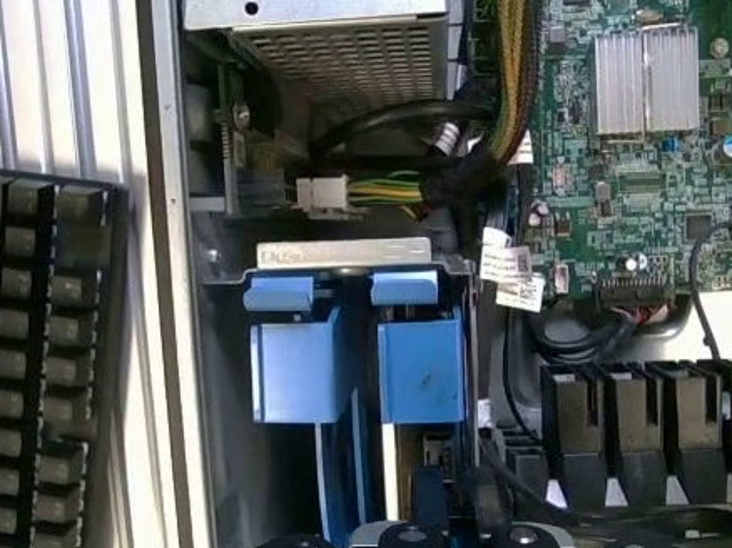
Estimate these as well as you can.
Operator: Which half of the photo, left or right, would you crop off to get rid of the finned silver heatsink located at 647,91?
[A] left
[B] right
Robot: [B] right
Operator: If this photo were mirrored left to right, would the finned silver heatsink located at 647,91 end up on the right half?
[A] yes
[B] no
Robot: [B] no
